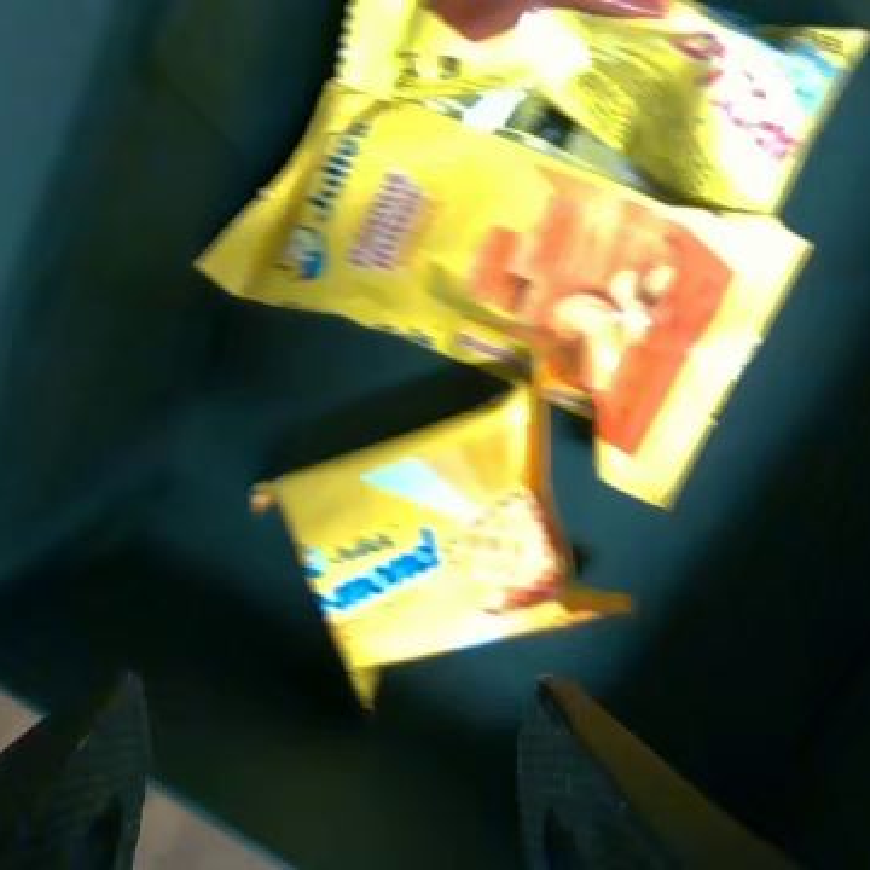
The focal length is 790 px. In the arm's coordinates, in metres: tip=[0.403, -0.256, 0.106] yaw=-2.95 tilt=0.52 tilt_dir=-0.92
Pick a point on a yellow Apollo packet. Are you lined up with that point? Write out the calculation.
Yellow Apollo packet: at (421, 518)
Spot straight below the gripper: (416, 587)
Offset right in the picture ≈ 0.001 m
Offset up in the picture ≈ 0.015 m
Picture right, in the arm's axes = (cos(yaw), sin(yaw)) = (cos(-2.95), sin(-2.95)) = (-0.982, -0.190)
Picture up, in the arm's axes = (-sin(yaw), cos(yaw)) = (0.190, -0.982)
Move = offset right · picture right + offset up · picture up = 0.001 · (-0.982, -0.190) + 0.015 · (0.190, -0.982) = (0.002, -0.015) m
Target = tip + move = (0.403, -0.256) + (0.002, -0.015) = (0.405, -0.271) m
Length of the move = √(0.002² + (-0.015)²) = 0.015 m
Lined up (within 0.02 m)? 0.015 < 0.02, so yes
